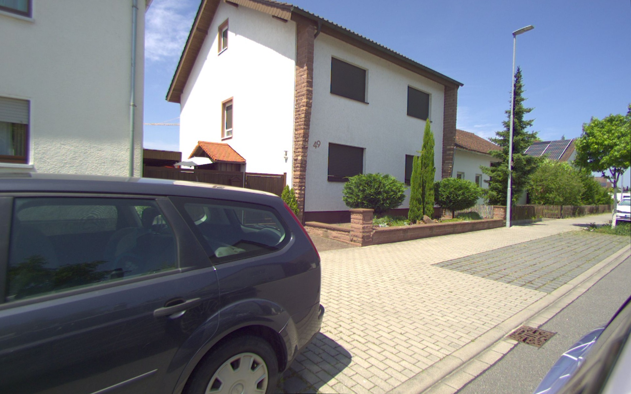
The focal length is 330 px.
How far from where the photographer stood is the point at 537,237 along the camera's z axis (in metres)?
10.7

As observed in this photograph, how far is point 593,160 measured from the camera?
14.3m

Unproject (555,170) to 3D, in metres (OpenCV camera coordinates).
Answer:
(15.60, -1.39, 20.82)

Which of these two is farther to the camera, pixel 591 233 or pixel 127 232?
pixel 591 233

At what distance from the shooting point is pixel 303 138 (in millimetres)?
10211

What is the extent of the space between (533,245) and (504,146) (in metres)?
6.63

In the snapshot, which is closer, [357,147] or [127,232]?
[127,232]

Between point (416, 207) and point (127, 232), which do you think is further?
point (416, 207)

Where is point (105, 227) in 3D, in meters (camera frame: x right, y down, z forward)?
(-1.74, 0.28, 2.75)

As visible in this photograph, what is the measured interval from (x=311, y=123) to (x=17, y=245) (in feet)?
30.9

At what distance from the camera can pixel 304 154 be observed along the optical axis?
1028cm

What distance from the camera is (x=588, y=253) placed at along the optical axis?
814 centimetres

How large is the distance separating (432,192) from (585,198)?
71.4 ft

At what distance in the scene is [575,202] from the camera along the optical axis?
22564mm

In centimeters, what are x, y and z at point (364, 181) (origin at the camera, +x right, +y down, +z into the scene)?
(162, -35, 989)

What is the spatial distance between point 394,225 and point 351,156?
3943mm

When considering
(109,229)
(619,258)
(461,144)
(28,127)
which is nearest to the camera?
(109,229)

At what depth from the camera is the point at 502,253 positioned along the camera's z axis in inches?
307

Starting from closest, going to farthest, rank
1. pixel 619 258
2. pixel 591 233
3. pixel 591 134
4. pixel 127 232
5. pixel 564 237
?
1. pixel 127 232
2. pixel 619 258
3. pixel 564 237
4. pixel 591 233
5. pixel 591 134

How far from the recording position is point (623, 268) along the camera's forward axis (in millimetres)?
6811

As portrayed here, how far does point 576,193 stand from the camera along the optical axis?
2188cm

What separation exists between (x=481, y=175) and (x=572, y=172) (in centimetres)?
1226

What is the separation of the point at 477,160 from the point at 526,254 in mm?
11973
